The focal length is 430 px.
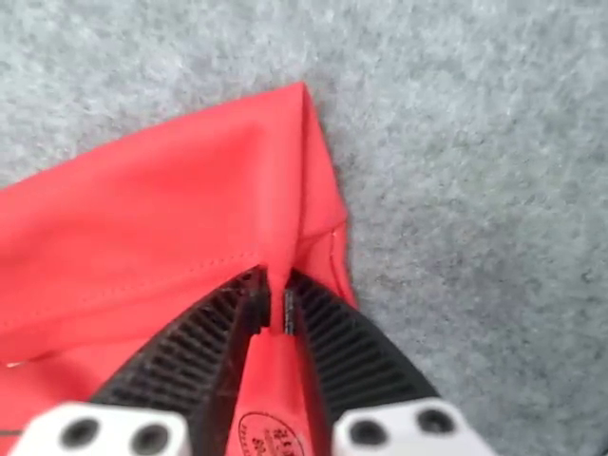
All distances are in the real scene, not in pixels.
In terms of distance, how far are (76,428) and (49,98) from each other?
0.280 feet

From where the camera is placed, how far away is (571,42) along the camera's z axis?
0.356 ft

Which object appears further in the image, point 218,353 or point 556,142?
point 556,142

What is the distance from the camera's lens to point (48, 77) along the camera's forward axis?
11.4 cm

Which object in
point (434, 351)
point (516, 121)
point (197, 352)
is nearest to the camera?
point (197, 352)

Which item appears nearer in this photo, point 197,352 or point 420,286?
point 197,352

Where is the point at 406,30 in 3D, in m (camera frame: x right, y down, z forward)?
(0.027, -0.048, 0.109)

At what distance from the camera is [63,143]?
119 millimetres

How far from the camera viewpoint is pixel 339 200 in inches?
4.73

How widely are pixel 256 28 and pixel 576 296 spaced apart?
0.120 metres

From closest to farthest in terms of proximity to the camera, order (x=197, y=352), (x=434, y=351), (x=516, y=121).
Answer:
(x=197, y=352)
(x=516, y=121)
(x=434, y=351)

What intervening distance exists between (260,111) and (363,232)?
0.045m

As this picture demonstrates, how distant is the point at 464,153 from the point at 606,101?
0.125 ft

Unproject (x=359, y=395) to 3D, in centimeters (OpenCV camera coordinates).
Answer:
(1.2, 3.4, 8.6)

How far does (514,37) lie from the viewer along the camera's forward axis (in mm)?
109

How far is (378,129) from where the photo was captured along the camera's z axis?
0.116 meters

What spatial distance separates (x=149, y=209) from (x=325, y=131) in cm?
5.3

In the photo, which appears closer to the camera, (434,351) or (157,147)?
(157,147)

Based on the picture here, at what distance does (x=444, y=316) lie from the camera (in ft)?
0.439

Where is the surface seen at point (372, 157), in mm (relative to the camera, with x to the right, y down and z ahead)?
(20, -18, 119)

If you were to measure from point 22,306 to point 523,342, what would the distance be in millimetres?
156

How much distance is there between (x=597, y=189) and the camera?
120 mm

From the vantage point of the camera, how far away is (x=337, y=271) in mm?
125
